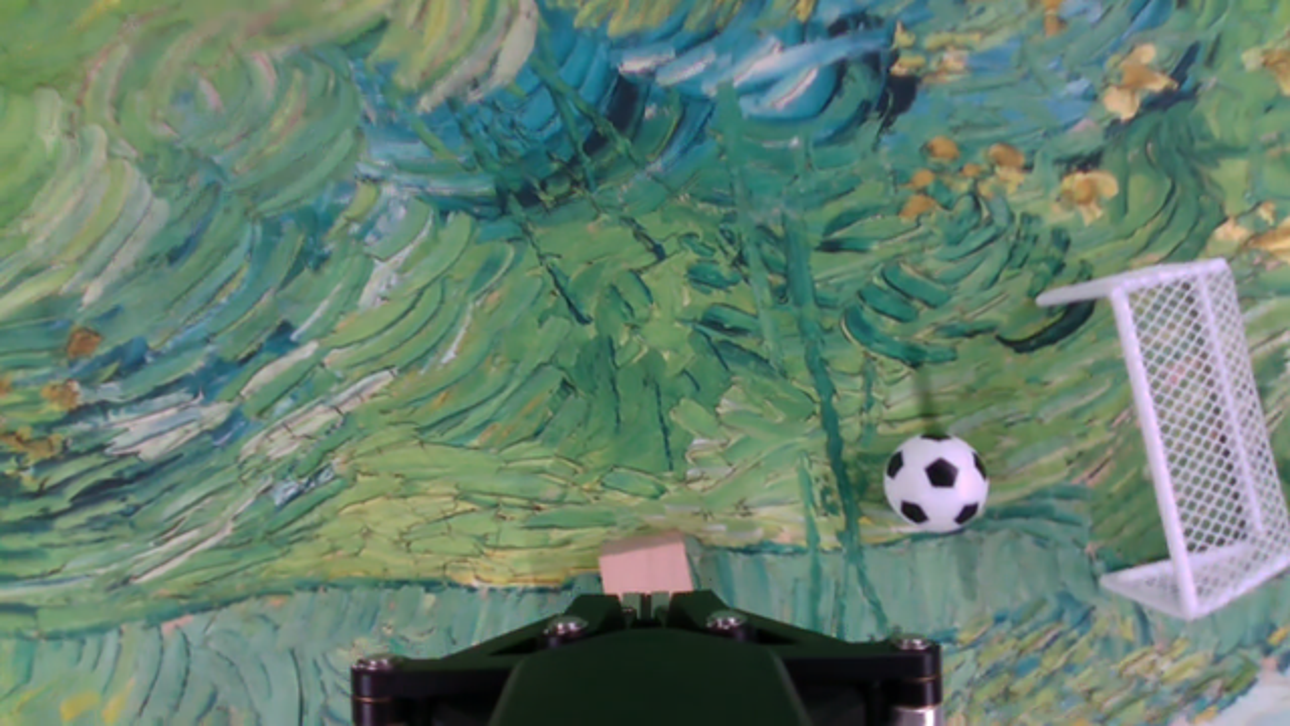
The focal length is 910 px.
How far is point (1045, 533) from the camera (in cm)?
35.0
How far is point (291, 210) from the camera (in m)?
0.347
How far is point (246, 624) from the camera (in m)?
0.342
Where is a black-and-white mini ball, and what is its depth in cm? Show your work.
Position in the image: (934, 476)
Edges: (885, 484), (988, 484)
Size in the image = 988 - 885 = 103 px
Real size ≈ 3.5 cm
Depth = focal length * real size / size in the image = 910 * 3.5 / 103 = 30.9 cm
